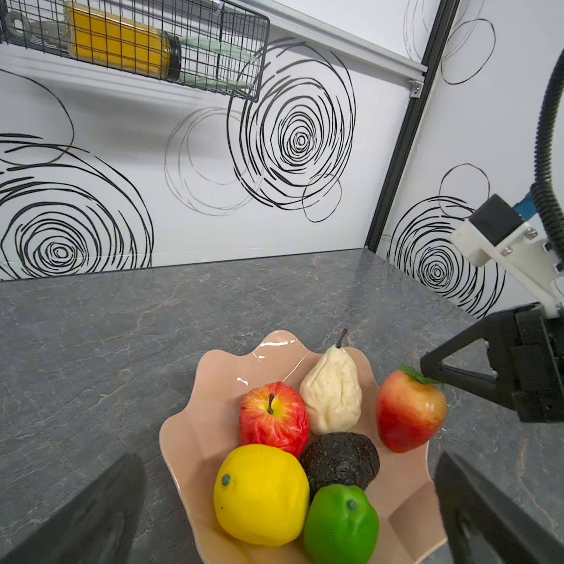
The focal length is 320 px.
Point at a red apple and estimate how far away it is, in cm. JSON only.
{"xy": [274, 424], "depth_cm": 27.8}
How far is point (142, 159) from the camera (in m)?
0.551
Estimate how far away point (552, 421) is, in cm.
19.6
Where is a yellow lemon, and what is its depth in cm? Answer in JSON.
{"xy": [262, 490], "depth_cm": 21.3}
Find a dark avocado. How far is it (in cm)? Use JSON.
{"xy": [340, 459], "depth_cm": 27.0}
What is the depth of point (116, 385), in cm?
36.3
